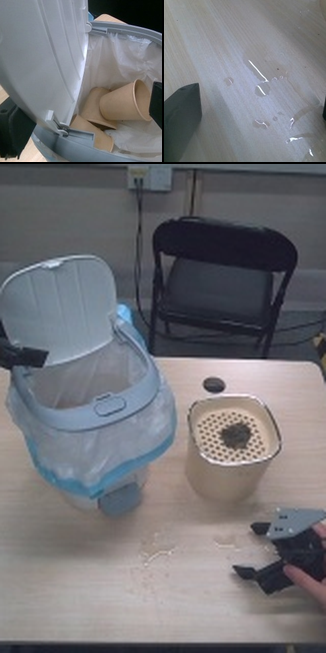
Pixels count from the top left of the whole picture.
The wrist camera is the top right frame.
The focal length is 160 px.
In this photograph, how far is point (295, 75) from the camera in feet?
0.384

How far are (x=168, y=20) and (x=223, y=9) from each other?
0.053m

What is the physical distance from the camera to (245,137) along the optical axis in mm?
97

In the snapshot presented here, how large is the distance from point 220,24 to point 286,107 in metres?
0.093

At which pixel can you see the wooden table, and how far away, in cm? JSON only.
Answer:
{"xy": [165, 41], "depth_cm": 13.7}

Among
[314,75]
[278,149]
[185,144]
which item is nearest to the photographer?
[185,144]

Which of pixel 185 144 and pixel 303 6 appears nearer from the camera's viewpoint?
pixel 185 144

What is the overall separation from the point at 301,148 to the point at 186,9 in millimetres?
156

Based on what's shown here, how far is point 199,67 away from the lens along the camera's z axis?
0.403 feet

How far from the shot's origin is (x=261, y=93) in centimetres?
11.1

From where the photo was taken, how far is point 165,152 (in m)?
0.061

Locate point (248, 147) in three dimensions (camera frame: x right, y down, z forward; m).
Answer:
(0.002, 0.039, 0.094)

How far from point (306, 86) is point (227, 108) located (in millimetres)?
57

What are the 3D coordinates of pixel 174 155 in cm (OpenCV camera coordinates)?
(-2.8, 3.0, 6.4)

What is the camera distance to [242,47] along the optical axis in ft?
0.430

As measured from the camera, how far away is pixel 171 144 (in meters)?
0.062

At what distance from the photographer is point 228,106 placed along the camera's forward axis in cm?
10.7

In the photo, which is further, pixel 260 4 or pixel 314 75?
pixel 260 4
